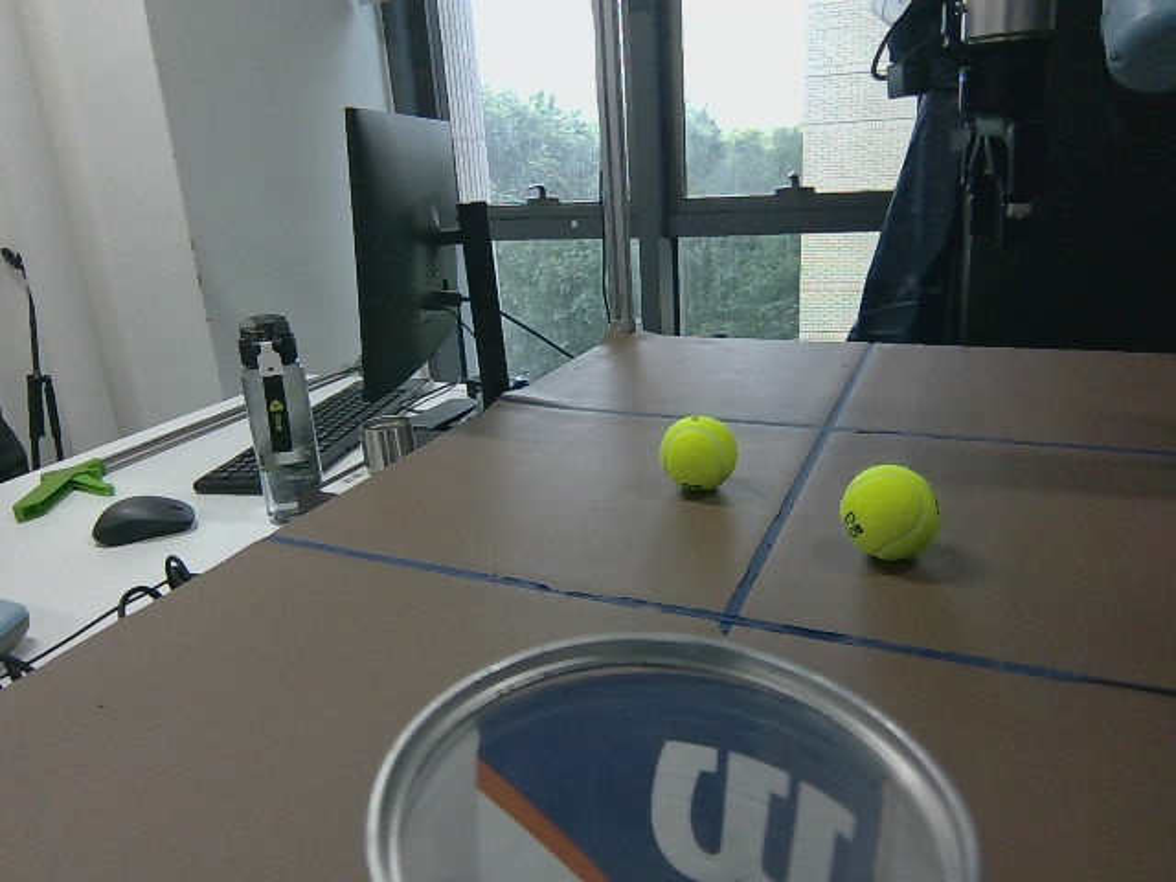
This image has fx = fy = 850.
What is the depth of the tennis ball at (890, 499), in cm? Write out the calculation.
True span ≈ 6.6 cm
Edges: (890, 465), (890, 559)
Span in pixels = 559 - 465 = 94 px
Distance = focal length × true span / span in pixels = 850 × 6.6 / 94 = 59.7 cm
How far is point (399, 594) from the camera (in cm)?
61.5
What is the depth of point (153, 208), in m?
2.222
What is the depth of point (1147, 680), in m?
0.468
